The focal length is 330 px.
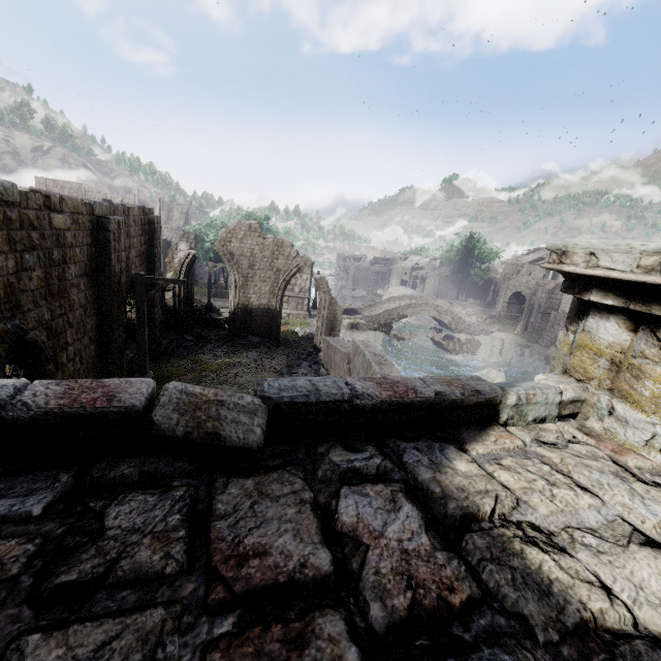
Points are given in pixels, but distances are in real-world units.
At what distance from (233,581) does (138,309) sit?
11.7m

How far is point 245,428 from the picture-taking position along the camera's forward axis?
1679mm

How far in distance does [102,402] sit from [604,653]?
6.99 ft

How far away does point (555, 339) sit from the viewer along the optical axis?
35656mm

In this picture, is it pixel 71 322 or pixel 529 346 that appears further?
pixel 529 346

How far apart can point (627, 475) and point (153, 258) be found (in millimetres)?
17355

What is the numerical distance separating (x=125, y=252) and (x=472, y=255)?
61.1 m

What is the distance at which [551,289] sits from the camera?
130 feet

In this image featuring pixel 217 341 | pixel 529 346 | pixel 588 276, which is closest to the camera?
pixel 588 276

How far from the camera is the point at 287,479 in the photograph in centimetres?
160

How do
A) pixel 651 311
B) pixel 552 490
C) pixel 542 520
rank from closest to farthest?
pixel 542 520 < pixel 552 490 < pixel 651 311

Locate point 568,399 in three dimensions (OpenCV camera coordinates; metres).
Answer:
(1.83, 0.53, 2.54)

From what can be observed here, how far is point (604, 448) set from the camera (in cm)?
225

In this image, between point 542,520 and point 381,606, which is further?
point 542,520

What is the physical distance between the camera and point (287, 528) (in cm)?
133

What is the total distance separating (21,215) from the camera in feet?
21.3

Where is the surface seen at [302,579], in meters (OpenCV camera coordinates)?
(-0.10, 0.86, 1.14)

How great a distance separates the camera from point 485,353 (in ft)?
119

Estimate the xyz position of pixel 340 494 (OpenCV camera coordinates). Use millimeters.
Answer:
(46, 767, 1549)

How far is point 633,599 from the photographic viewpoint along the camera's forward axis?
4.02ft

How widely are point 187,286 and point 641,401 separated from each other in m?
21.7

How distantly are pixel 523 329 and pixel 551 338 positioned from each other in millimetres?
4357

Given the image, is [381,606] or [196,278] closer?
[381,606]
